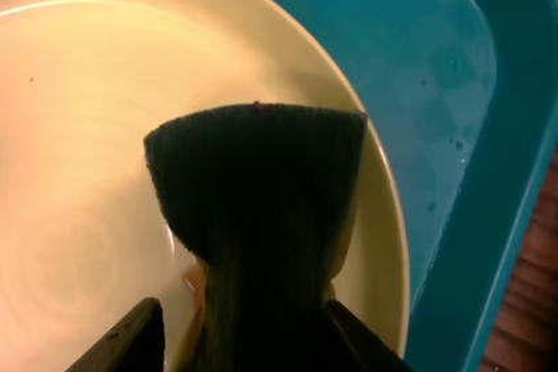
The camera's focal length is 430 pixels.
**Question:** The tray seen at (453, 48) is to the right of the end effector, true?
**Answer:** yes

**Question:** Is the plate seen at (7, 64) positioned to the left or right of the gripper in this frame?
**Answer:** left

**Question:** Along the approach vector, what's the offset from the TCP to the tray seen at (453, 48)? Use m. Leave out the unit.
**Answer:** 0.066

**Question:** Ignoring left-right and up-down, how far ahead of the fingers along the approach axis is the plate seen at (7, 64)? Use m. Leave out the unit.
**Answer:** 0.066

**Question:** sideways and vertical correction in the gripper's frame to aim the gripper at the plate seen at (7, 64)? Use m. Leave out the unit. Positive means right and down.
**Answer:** (-0.074, -0.043)

